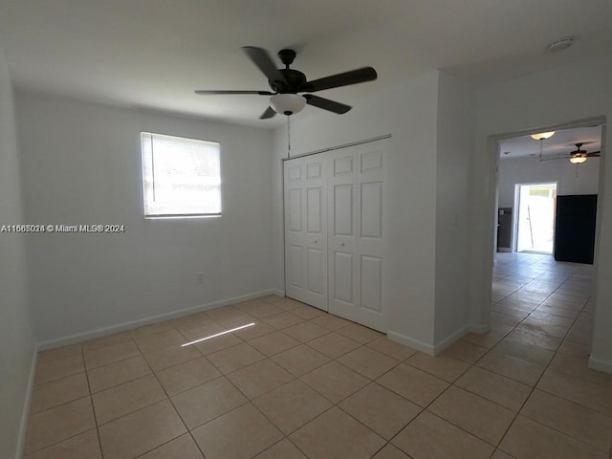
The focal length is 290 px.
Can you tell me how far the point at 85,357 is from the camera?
279cm

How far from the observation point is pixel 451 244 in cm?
284

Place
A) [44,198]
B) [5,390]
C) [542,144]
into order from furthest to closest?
[542,144], [44,198], [5,390]

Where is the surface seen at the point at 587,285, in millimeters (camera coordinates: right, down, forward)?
(4695, 933, 4824)

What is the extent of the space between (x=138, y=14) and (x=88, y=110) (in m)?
1.88

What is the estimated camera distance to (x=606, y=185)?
7.50 ft

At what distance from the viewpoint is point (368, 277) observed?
3305mm

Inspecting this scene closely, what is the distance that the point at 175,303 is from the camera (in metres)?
3.73

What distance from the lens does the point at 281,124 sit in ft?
13.9

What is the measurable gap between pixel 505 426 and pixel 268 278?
133 inches

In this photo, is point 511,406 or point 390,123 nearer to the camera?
point 511,406

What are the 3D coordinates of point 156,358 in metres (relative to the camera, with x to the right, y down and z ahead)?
(-1.42, 1.22, 2.75)

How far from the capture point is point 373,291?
3264mm

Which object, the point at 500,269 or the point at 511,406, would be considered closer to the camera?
the point at 511,406

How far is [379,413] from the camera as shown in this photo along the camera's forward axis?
1972 mm

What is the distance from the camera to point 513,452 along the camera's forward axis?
1.63 metres

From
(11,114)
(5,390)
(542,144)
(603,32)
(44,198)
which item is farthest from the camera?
(542,144)

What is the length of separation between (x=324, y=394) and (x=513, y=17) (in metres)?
2.83

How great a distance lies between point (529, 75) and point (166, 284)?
4442 millimetres

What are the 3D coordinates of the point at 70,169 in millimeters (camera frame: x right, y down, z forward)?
(-2436, -618, 2990)

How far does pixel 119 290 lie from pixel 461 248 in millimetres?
3791

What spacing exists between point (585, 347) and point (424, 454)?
2304 millimetres

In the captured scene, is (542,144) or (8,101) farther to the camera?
(542,144)
